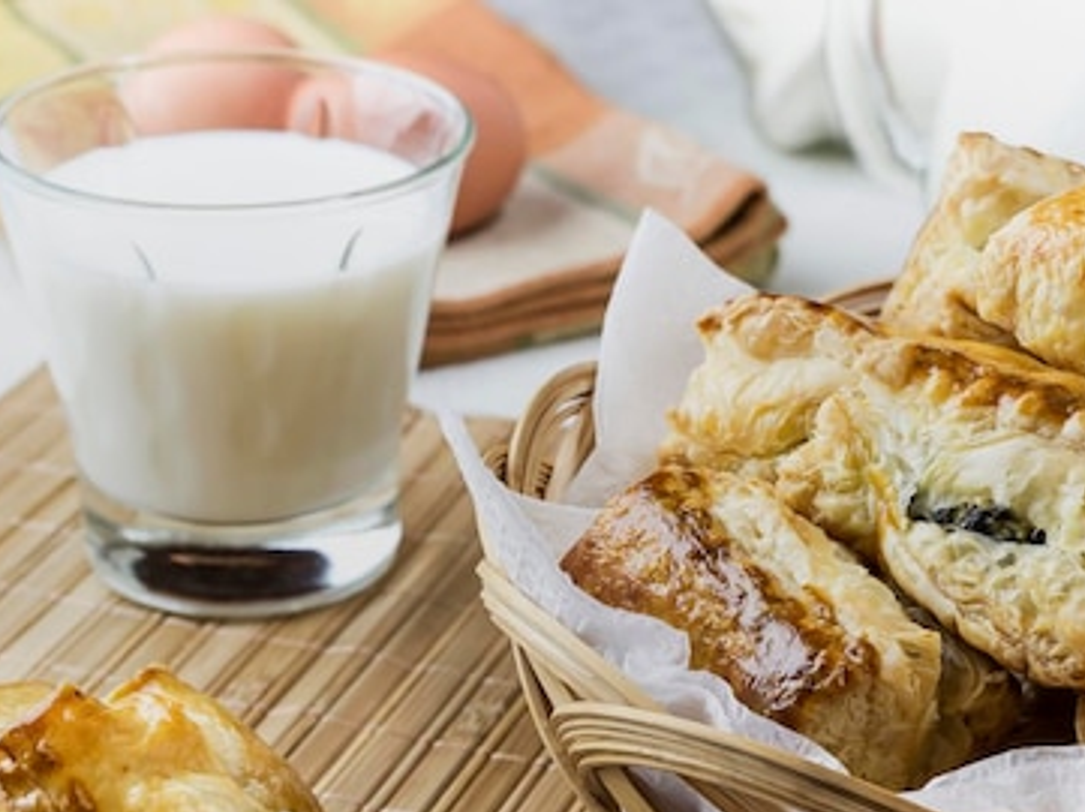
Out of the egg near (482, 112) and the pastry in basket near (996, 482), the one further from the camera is the egg.
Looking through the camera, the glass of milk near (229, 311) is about 64.4 cm away.
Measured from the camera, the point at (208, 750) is 54.2 cm away.
